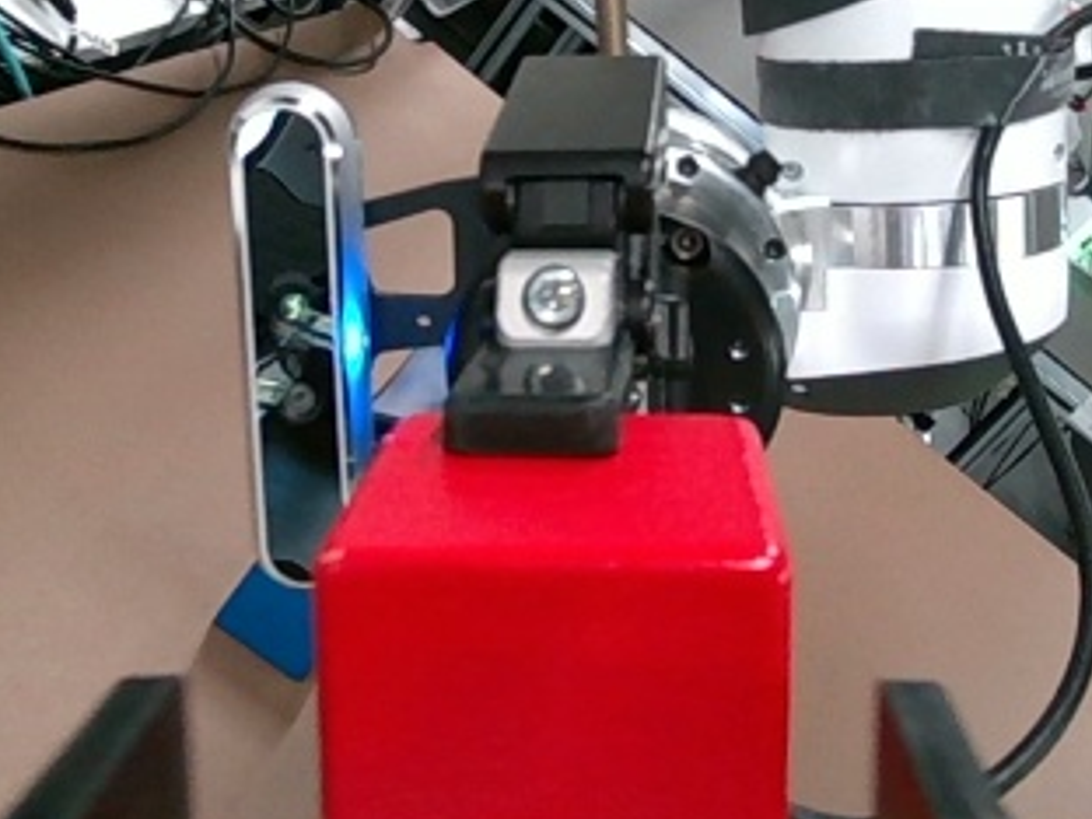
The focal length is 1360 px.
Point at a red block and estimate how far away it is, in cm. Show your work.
Position in the image: (551, 631)
Edges: (320, 696), (789, 696)
Span in the image = 789 - 320 = 469 px
Actual span ≈ 6.8 cm
Distance from the camera = focal length × actual span / span in the image = 1360 × 6.8 / 469 = 19.7 cm
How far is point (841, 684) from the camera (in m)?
0.90
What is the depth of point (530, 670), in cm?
19.5
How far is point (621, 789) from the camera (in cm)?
19.8
